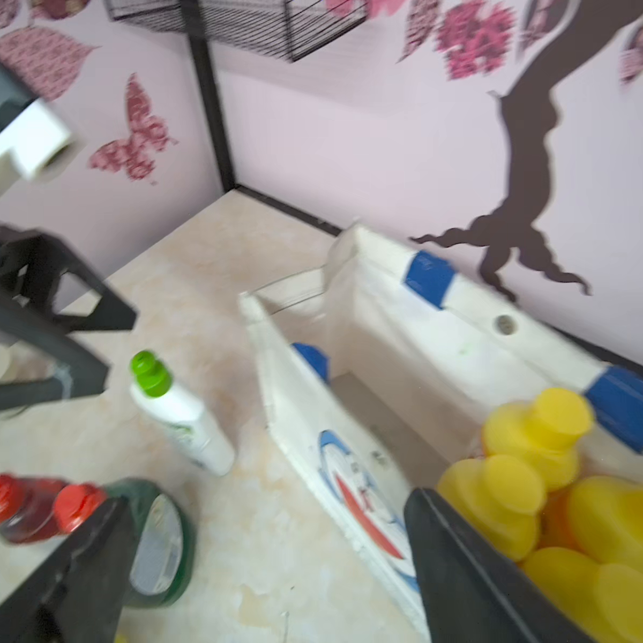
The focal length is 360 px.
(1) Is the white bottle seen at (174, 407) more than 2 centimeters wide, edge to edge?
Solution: yep
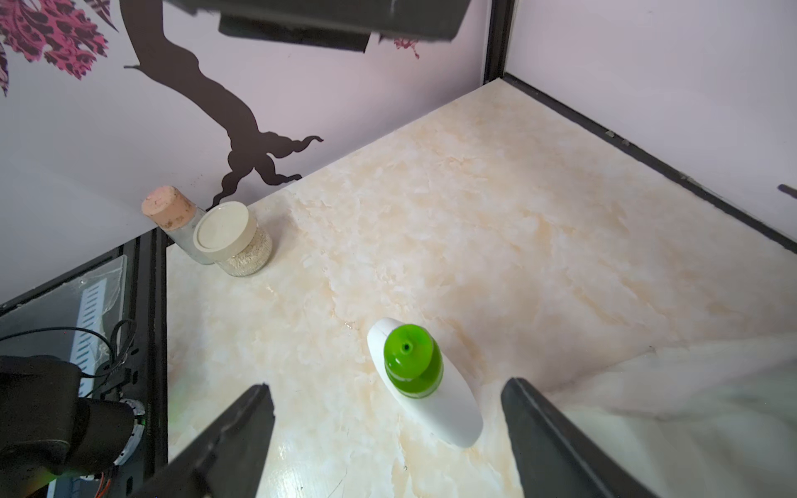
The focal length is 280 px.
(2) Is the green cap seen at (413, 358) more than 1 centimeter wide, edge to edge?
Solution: yep
